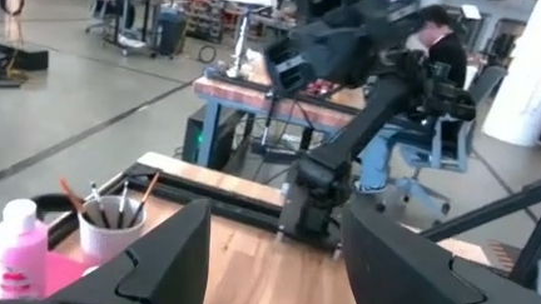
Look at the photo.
is the spot at (92, 258) further away than 0.2 metres from cam
A) No
B) Yes
B)
Find the depth of the spot at (38, 5).
A) 8.0 metres
B) 5.6 metres
B)
The spot at (208, 36) or the spot at (124, 263): which one is farther away from the camera?
A) the spot at (124, 263)
B) the spot at (208, 36)
B)
Tell me the distance from the camera to the spot at (284, 119).
A) 2.8 metres
B) 1.1 metres
C) 1.8 metres
C)
How far does the spot at (430, 199) lie from the point of view of this shot?
A) 1.9 metres
B) 5.2 metres
C) 3.2 metres
D) 8.6 metres
C)
